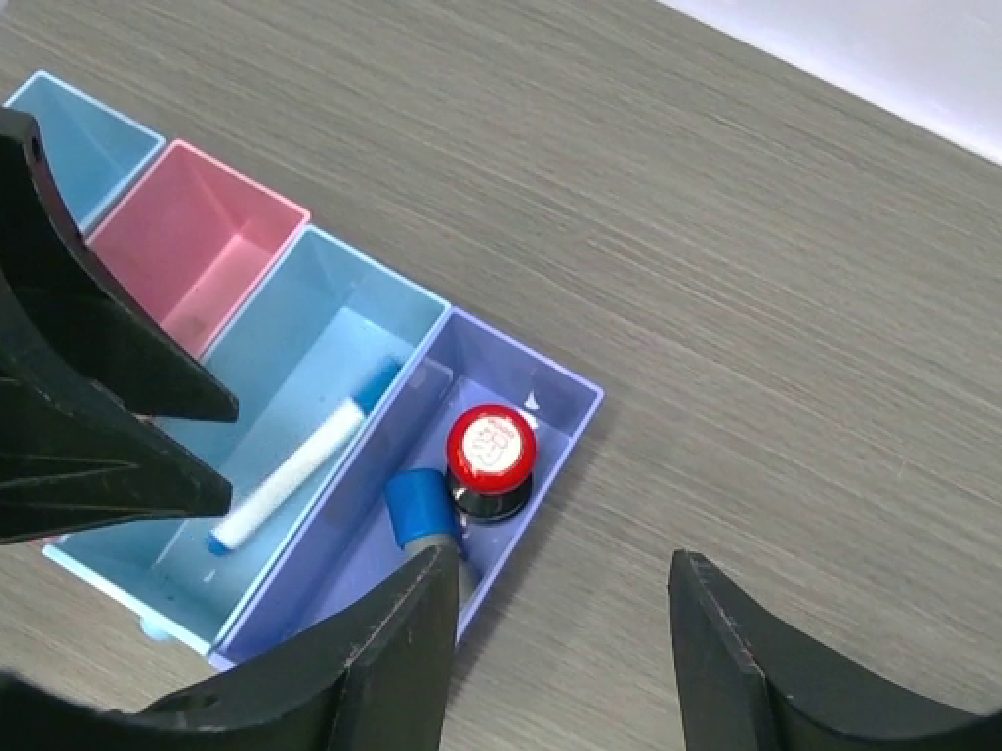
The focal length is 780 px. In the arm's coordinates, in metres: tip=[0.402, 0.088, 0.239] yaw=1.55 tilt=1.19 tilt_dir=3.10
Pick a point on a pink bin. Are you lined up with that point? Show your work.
Pink bin: pixel (198, 246)
Spot straight below the gripper: (534, 658)
Gap right in the image ≈ -0.172 m
Gap up in the image ≈ 0.193 m
Image right, in the arm's axes = (cos(yaw), sin(yaw)) = (cos(1.55), sin(1.55)) = (0.021, 1.000)
Image up, in the arm's axes = (-sin(yaw), cos(yaw)) = (-1.000, 0.021)
Move = gap right × image right + gap up × image up = -0.172 × (0.021, 1.000) + 0.193 × (-1.000, 0.021) = (-0.197, -0.168) m
Goal = tip + move = (0.402, 0.088) + (-0.197, -0.168) = (0.205, -0.080) m
Length of the move = √((-0.197)² + (-0.168)²) = 0.259 m
Lined up (within 0.02 m)? 0.259 ≥ 0.02, so no
